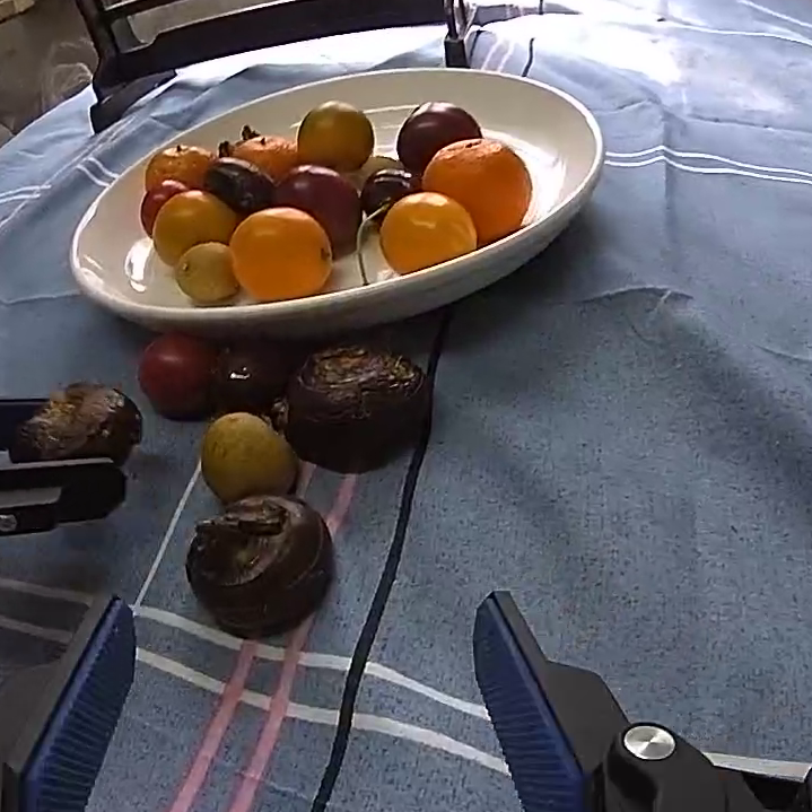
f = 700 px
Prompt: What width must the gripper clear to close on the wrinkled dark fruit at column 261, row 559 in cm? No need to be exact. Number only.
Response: 4

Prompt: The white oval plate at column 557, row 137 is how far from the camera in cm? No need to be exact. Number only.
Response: 30

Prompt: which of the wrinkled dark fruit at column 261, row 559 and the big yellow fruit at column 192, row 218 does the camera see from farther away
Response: big yellow fruit

